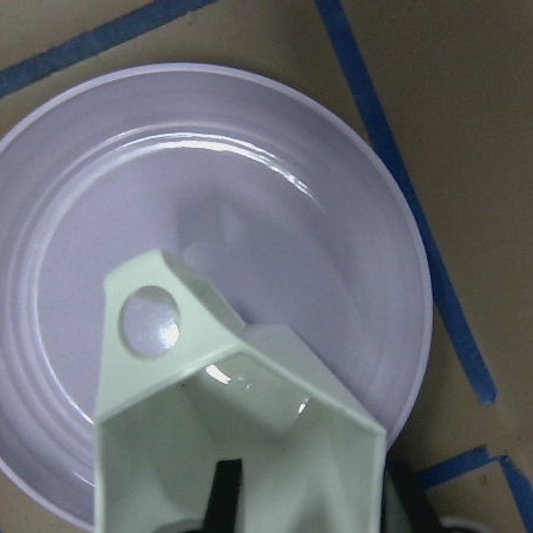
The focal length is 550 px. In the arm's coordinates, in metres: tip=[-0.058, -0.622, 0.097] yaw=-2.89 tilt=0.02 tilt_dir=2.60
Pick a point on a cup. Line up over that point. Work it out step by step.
Cup: pixel (235, 442)
Where the gripper would land: (304, 416)
Error right in the picture: about -0.028 m
Error up in the picture: about -0.013 m
Picture right, in the arm's axes = (cos(yaw), sin(yaw)) = (cos(-2.89), sin(-2.89)) = (-0.969, -0.249)
Picture up, in the arm's axes = (-sin(yaw), cos(yaw)) = (0.249, -0.969)
Move = error right * picture right + error up * picture up = -0.028 * (-0.969, -0.249) + (-0.013) * (0.249, -0.969) = (0.024, 0.020) m
New position = tip + move = (-0.058, -0.622) + (0.024, 0.020) = (-0.034, -0.602) m
Distance to move = sqrt(0.024^2 + 0.020^2) = 0.031 m
Lined up before the move (within 0.02 m)? 0.031 >= 0.02, so no
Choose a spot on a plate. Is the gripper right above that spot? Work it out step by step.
Plate: pixel (247, 178)
Where the gripper would land: (304, 416)
Error right in the picture: about -0.023 m
Error up in the picture: about 0.096 m
Picture right, in the arm's axes = (cos(yaw), sin(yaw)) = (cos(-2.89), sin(-2.89)) = (-0.969, -0.249)
Picture up, in the arm's axes = (-sin(yaw), cos(yaw)) = (0.249, -0.969)
Move = error right * picture right + error up * picture up = -0.023 * (-0.969, -0.249) + 0.096 * (0.249, -0.969) = (0.046, -0.087) m
New position = tip + move = (-0.058, -0.622) + (0.046, -0.087) = (-0.012, -0.709) m
Distance to move = sqrt(0.046^2 + (-0.087)^2) = 0.098 m
Lined up (within 0.02 m)? 0.098 >= 0.02, so no
